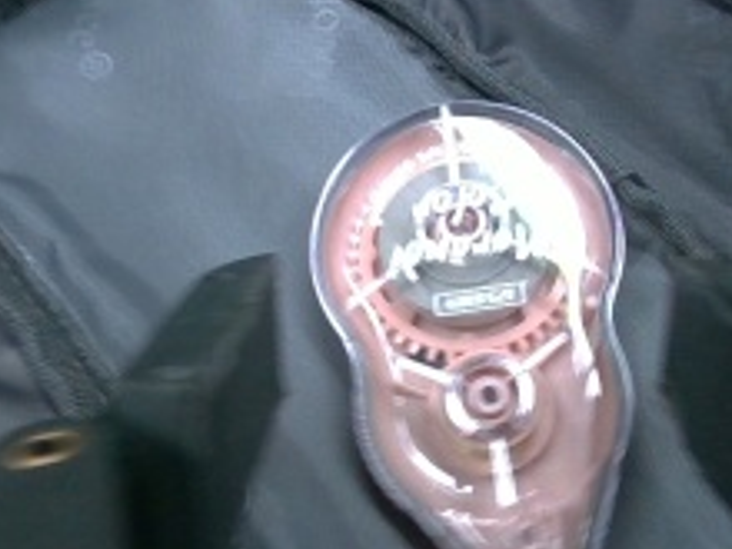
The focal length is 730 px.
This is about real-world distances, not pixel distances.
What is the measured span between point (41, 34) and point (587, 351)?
129mm

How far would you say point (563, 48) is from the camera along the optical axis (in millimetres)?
146

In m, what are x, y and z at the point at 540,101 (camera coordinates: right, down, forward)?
(0.036, -0.035, 0.145)

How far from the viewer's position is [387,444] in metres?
0.117

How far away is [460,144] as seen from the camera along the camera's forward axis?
12.8 centimetres

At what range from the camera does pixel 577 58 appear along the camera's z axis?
14.5 centimetres

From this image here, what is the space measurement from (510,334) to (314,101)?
6.6cm

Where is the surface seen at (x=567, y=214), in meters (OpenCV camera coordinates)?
(0.035, -0.010, 0.123)

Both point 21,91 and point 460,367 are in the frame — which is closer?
point 460,367

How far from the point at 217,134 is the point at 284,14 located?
0.107ft

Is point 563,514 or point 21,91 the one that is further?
point 21,91

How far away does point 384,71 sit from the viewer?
5.94 inches

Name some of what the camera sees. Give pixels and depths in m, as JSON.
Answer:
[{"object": "roller", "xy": [474, 344], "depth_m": 0.119}]

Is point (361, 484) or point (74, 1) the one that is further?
point (74, 1)

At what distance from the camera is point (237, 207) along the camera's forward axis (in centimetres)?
14.3

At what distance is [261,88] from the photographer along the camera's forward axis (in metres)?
0.153

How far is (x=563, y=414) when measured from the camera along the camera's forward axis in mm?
113

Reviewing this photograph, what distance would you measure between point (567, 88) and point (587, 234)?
4.0 cm
